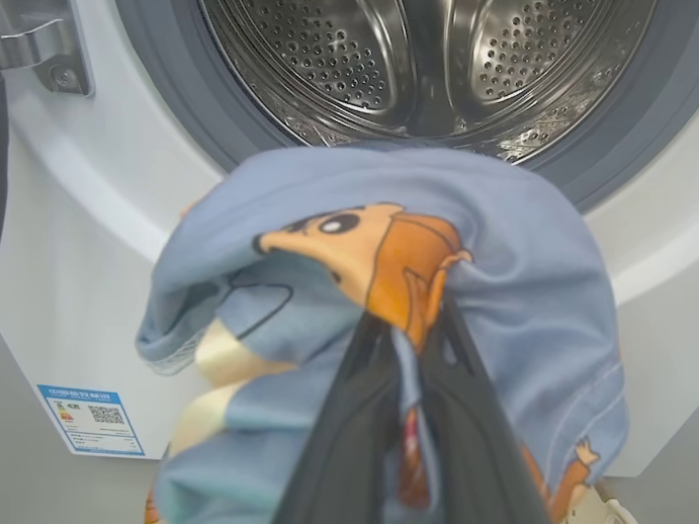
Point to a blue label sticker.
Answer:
[91, 418]

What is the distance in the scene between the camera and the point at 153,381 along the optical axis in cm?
42.0

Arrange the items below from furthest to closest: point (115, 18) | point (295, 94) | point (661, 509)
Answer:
point (661, 509) → point (295, 94) → point (115, 18)

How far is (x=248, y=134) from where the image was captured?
29.4 cm

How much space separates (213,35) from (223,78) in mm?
24

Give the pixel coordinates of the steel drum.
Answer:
[345, 10]

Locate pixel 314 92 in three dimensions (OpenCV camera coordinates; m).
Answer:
(-0.024, -0.114, 0.330)

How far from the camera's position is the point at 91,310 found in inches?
14.54

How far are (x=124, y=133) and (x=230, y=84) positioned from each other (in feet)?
0.21

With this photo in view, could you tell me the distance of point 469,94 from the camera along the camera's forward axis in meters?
0.32

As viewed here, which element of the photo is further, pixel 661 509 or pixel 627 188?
pixel 661 509

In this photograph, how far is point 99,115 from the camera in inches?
11.25

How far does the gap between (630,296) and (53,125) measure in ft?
1.22

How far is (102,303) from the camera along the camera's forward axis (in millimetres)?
364

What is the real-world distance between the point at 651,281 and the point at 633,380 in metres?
0.11

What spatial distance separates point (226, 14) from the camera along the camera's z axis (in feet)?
0.94

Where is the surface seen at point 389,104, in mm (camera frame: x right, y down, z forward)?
(28, -109, 334)

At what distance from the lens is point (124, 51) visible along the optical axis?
0.854 feet

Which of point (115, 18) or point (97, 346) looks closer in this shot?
point (115, 18)

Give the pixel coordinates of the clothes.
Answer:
(486, 264)
